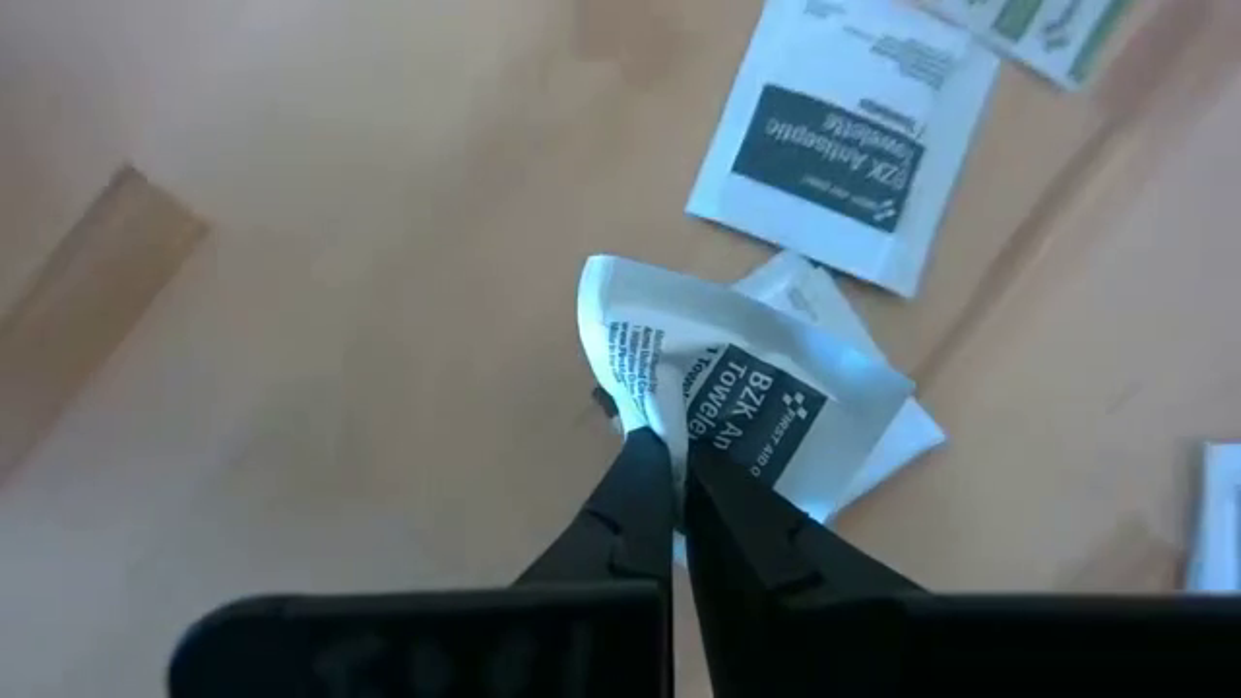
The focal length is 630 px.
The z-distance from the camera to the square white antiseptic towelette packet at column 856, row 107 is 13cm.
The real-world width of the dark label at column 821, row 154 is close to 2cm.
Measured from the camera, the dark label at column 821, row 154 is 13cm away.
